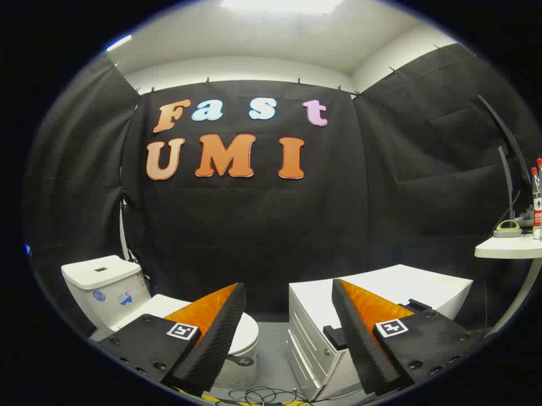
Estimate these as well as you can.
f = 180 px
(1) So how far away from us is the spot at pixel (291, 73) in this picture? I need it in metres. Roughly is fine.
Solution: Roughly 1.24 m.
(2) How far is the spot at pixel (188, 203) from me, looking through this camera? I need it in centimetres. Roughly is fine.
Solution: Roughly 110 cm.
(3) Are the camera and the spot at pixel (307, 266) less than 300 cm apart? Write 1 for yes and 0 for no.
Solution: 1
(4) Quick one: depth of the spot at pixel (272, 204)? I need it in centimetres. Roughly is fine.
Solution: Roughly 113 cm.
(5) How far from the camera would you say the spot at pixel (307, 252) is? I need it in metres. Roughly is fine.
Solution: Roughly 1.12 m.
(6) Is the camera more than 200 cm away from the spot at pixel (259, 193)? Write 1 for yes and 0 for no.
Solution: 0
